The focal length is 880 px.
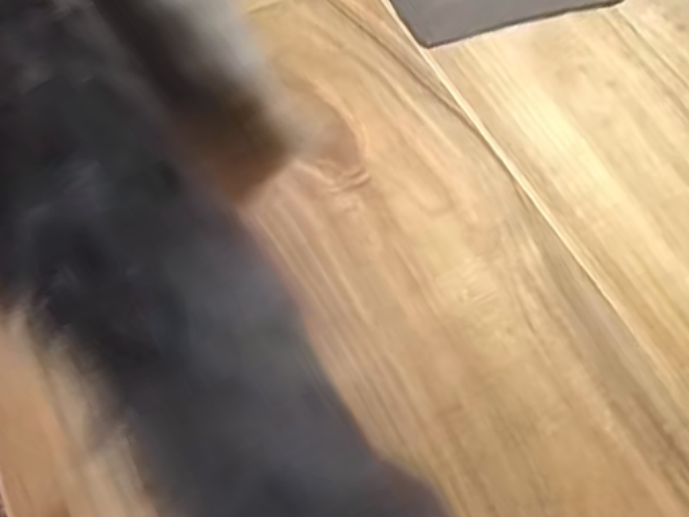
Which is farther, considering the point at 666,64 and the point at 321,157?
the point at 666,64

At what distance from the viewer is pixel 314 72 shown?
0.734m

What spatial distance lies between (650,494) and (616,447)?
3.5 centimetres

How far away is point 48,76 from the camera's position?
0.832 ft

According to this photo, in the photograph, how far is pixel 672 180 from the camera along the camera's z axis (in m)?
0.694

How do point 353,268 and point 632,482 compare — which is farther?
point 353,268

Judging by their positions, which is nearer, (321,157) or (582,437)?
(582,437)

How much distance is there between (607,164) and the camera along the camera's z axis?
2.303 ft

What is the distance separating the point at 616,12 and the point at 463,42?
14.6 centimetres

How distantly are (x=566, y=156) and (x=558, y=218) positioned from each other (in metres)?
0.060

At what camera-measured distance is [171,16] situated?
351 millimetres

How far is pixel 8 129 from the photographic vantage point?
252 millimetres

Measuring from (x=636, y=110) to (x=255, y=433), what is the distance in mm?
590

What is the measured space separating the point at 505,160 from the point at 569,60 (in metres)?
0.125

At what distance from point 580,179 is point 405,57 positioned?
0.182 metres

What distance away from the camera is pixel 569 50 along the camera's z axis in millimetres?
762

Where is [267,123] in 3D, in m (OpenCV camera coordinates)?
(-0.035, -0.061, 0.395)

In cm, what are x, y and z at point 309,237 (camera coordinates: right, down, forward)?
(-2.6, -1.6, 65.2)

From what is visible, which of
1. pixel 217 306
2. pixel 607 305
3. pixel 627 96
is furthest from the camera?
pixel 627 96

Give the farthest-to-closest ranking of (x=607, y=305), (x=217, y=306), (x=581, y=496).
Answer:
(x=607, y=305)
(x=581, y=496)
(x=217, y=306)

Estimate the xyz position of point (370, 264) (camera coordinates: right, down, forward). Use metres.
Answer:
(0.019, 0.004, 0.650)

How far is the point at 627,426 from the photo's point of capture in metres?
0.598

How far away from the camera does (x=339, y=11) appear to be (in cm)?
78.2
